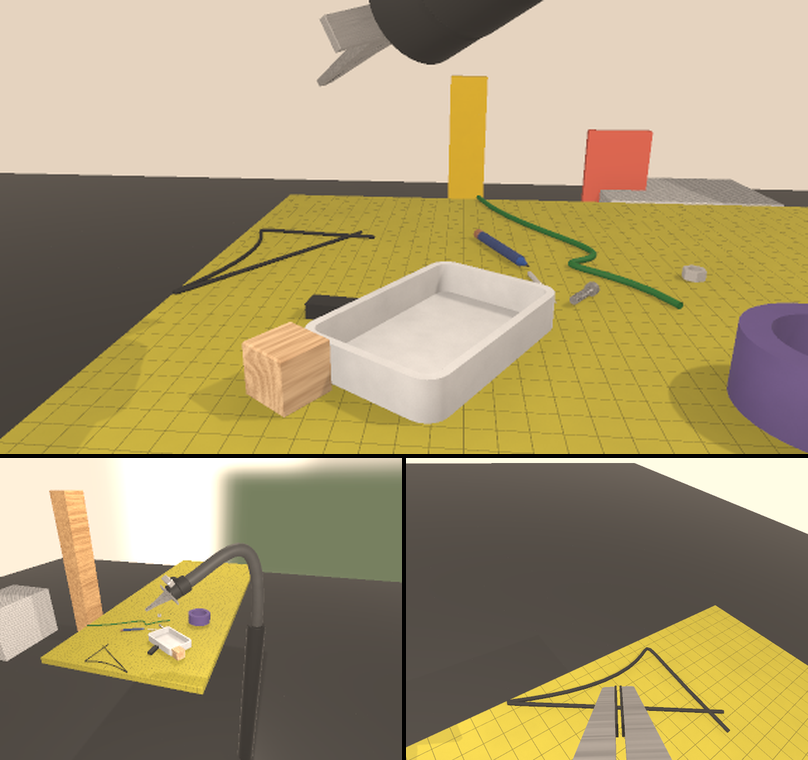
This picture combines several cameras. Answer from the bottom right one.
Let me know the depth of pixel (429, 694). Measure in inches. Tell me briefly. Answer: Around 51.9 in.
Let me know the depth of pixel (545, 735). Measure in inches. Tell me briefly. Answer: Around 12.2 in.
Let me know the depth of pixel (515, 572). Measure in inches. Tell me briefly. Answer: Around 85.8 in.
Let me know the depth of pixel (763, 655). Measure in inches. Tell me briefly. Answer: Around 18.4 in.
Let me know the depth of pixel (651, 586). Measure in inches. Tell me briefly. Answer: Around 91.5 in.
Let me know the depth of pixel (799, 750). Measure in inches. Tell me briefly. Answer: Around 13.5 in.
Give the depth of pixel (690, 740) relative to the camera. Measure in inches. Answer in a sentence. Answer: The depth is 13.1 in.
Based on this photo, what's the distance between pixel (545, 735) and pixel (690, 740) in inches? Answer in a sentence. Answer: I get 5.9 in.
